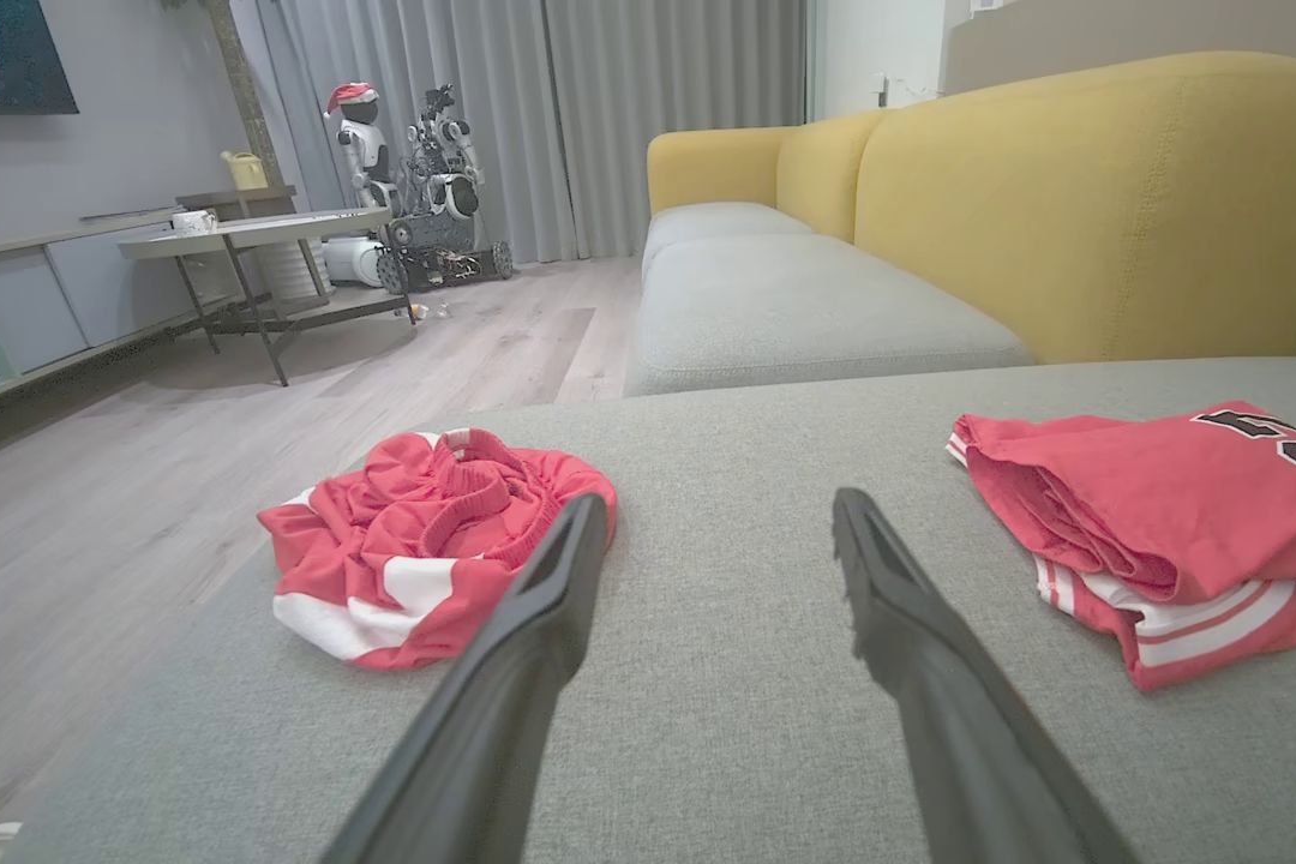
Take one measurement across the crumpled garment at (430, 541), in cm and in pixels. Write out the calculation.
Physical span ~ 19.3 cm
Edges: (284, 626), (576, 457)
Span in the image = sqrt((576 - 284)**2 + (626 - 457)**2) = 337 px
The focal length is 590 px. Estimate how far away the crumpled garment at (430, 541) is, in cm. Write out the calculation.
Distance from the camera = focal length * physical span / span in the image = 590 * 19.3 / 337 = 33.8 cm
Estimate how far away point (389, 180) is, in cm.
323.1
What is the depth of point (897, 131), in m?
1.38
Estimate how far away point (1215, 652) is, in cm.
24.9
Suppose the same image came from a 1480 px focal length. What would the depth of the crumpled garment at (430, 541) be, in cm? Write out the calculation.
Distance from the camera = focal length * physical span / span in the image = 1480 * 19.3 / 337 = 84.8 cm
